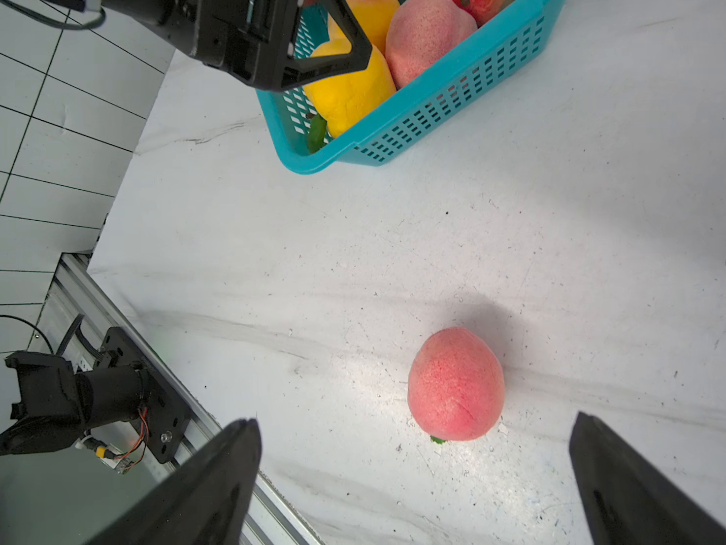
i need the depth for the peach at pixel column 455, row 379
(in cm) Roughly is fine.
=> 22cm
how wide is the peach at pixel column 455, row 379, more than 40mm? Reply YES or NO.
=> YES
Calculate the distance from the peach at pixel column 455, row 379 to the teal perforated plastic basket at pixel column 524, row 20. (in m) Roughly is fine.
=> 0.22m
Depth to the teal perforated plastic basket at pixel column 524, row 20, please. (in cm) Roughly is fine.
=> 20cm
